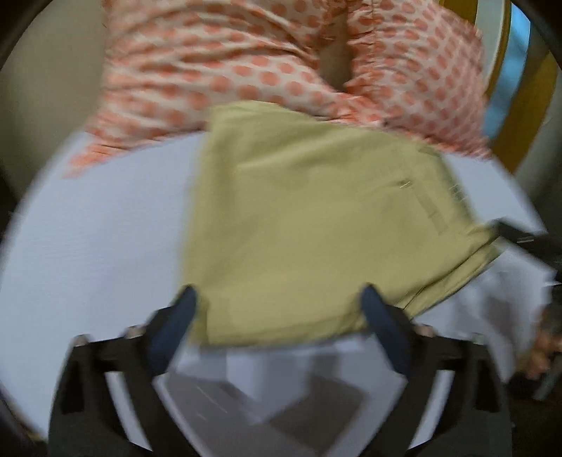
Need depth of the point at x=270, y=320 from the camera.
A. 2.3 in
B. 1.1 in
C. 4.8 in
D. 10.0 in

C. 4.8 in

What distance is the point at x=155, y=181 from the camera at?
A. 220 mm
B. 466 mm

A. 220 mm

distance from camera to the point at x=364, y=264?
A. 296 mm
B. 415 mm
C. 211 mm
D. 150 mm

D. 150 mm

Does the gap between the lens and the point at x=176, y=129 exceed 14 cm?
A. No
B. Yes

B. Yes

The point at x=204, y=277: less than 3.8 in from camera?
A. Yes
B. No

B. No

